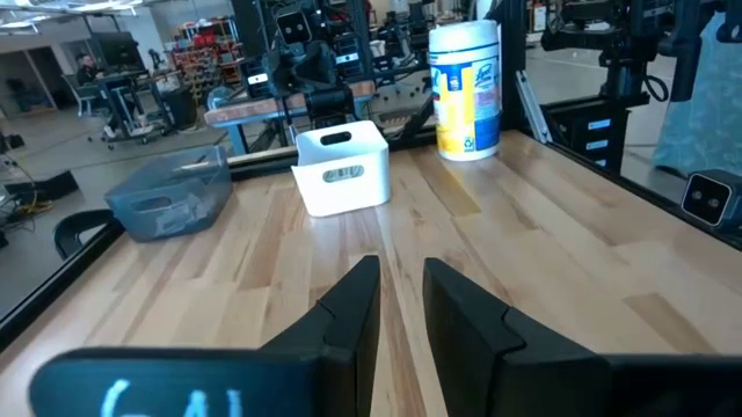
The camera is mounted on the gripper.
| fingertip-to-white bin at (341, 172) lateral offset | 6 centimetres left |
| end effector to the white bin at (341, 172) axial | 41 centimetres |
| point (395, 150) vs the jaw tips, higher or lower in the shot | higher |
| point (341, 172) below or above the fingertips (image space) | above |
